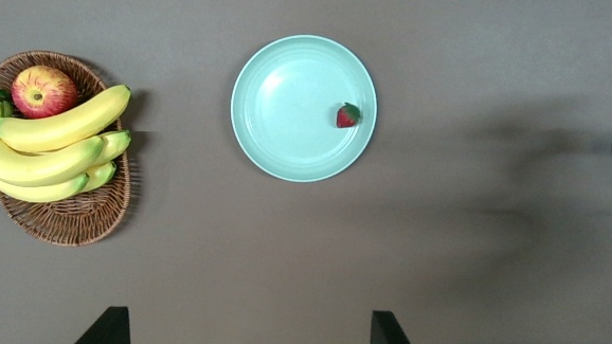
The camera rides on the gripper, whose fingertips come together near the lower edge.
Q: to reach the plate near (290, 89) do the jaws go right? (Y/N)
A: Y
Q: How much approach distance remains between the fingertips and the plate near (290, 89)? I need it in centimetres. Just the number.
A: 42.1
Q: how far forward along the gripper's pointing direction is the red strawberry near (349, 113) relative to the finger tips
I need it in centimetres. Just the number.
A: 40.2
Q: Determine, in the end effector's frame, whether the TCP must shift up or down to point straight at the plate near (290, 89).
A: up
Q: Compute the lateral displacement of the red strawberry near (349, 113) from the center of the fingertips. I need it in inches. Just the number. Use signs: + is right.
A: 4.3
